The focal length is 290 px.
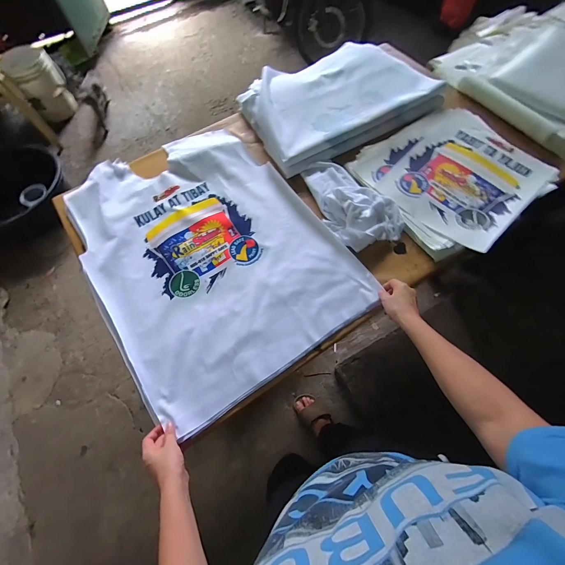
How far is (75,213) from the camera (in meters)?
0.754

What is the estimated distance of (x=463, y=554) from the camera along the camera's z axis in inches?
7.42

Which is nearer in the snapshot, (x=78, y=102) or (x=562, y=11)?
(x=562, y=11)

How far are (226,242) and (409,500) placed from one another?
24.46 inches

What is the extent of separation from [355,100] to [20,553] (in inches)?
76.69

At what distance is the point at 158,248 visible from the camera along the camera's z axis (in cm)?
73.3

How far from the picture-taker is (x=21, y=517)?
1.126 meters

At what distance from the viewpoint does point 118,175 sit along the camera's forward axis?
80.9cm

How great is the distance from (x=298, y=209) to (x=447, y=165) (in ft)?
1.391

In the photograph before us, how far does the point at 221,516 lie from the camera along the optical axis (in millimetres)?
1143

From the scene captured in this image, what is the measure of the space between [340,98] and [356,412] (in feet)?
3.711

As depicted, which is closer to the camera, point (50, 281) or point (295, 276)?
point (295, 276)

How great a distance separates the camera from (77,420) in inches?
51.09

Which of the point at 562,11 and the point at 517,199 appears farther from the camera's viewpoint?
the point at 562,11

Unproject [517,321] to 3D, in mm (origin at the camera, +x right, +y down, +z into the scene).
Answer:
(1101, 184, 1372)

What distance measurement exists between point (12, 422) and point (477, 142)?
81.24 inches

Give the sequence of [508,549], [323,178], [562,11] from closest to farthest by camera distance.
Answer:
[508,549]
[323,178]
[562,11]

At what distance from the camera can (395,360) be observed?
109.9cm

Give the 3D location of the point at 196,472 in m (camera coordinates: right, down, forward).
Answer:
(-0.344, 0.761, 1.175)

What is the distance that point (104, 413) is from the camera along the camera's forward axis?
133.1 cm

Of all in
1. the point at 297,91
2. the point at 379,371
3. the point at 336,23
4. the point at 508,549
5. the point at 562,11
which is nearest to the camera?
the point at 508,549

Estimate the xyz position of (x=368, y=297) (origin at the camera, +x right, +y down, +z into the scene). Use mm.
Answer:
(194, 35, 661)

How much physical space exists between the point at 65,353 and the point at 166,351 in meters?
1.173
